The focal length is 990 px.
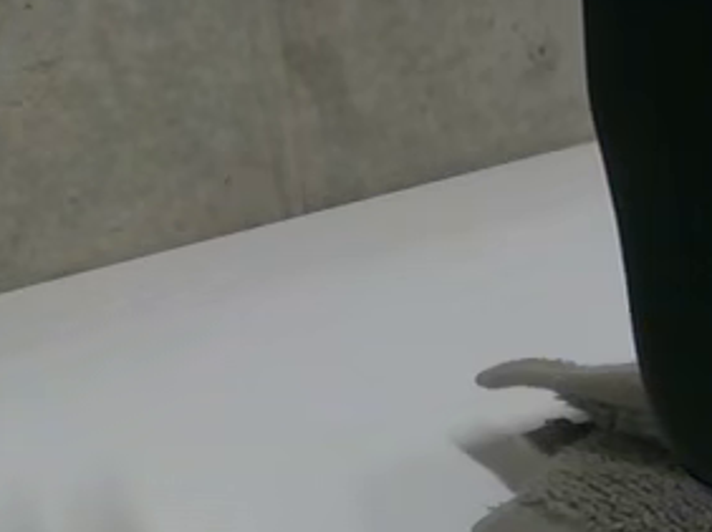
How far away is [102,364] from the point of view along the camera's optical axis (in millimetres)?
493

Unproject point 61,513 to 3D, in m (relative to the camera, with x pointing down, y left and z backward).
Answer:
(0.089, 0.105, -0.343)

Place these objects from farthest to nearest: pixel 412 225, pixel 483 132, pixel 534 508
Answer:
pixel 483 132 > pixel 412 225 > pixel 534 508

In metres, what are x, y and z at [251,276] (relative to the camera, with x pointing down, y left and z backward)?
(0.006, 0.065, -0.602)

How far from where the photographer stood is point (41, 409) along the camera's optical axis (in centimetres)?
44.4

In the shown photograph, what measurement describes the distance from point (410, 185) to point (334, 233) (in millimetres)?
108

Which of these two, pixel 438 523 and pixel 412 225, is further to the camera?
pixel 412 225

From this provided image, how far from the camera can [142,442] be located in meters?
0.392

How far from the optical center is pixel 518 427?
0.354 metres

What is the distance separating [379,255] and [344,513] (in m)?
0.303

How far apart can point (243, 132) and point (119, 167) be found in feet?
0.300

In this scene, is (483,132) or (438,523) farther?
(483,132)

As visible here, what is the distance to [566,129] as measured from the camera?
31.50 inches

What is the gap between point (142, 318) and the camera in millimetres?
551

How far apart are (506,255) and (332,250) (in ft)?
0.386

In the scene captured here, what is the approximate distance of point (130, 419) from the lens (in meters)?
0.419

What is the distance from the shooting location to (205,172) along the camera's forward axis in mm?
693

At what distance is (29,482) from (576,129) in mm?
560

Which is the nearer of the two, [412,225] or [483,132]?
[412,225]

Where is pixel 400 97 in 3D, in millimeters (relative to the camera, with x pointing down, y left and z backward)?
(-124, -30, -739)

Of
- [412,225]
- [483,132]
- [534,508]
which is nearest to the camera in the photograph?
[534,508]

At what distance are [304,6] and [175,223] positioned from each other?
177 millimetres

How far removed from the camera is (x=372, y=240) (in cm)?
63.7
